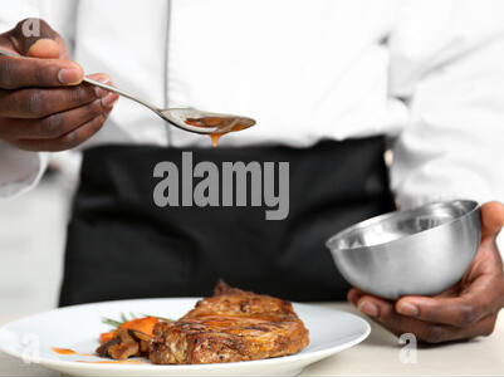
The image puts the browned meat at <230, 331> at a depth of 0.713 meters.
From the lens, the white plate at <91, 324> is about 0.819 meters away.
Between the browned meat at <230, 331> and the white plate at <91, 324>, the distance is 0.150 meters.
Between the metal spoon at <171, 113> and the spot at <125, 284>, the distance is 0.256 meters.
